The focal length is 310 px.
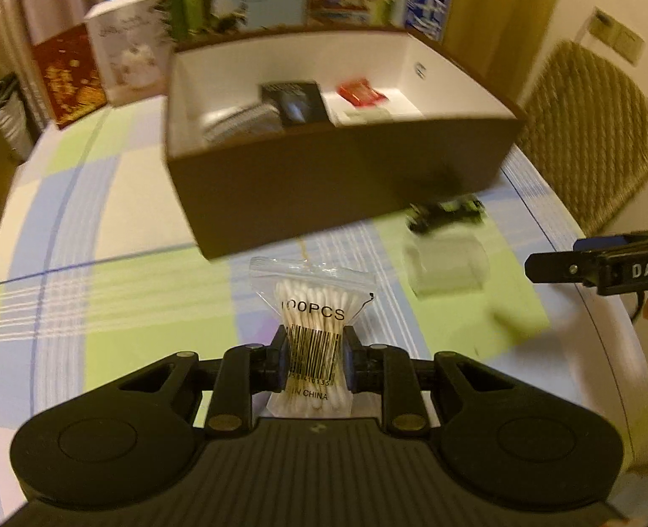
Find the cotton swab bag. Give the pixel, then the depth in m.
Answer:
(313, 326), 0.141 m

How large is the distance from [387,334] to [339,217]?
0.112 m

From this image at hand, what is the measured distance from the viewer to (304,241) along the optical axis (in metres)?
0.287

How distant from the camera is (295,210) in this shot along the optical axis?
0.835 ft

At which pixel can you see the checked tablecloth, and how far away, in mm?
(115, 283), 244 mm

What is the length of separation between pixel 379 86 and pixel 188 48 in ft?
0.958

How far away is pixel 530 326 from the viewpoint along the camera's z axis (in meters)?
0.255

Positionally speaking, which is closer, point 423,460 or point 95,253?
point 423,460

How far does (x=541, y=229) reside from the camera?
1.070 ft

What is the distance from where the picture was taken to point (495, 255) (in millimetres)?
296

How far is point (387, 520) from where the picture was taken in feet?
0.120

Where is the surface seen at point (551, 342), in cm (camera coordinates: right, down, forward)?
(22.5, 7.8, 24.6)

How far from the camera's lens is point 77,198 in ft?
0.954

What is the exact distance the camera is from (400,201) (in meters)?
0.297

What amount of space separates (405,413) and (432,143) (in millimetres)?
231

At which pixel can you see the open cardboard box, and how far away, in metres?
(326, 190), 0.246 metres

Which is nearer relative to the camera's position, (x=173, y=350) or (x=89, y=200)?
(x=173, y=350)

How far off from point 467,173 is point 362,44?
245 mm

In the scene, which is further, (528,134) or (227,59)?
(528,134)

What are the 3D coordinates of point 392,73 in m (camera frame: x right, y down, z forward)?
(0.108, -0.296, 0.422)
